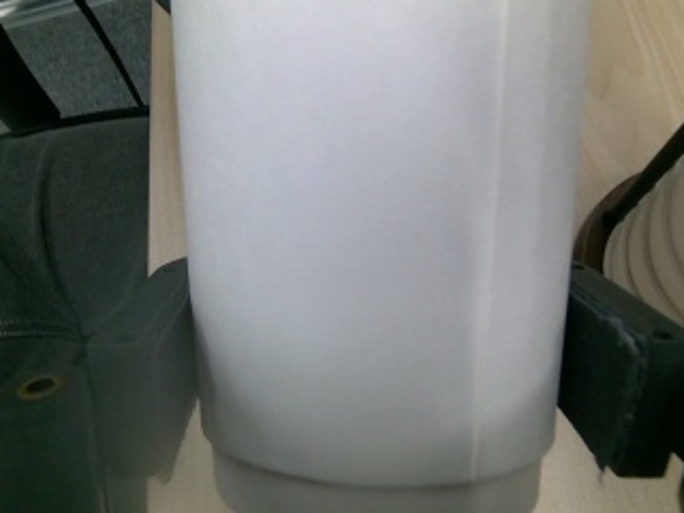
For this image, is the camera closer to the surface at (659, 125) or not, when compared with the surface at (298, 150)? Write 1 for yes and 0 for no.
0
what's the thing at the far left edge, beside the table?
It looks like dark grey fabric with a seam and a metal eyelet, maybe a bag or a piece of clothing.
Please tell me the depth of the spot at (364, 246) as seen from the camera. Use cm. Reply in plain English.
About 6.1 centimetres from the camera.
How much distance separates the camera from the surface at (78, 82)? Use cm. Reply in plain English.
Depth: 108.1 centimetres.
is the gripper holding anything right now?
Yes, it has a smooth white cylindrical object, like a cup or container, between its fingers.
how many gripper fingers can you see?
Two, one on the left and one on the right.
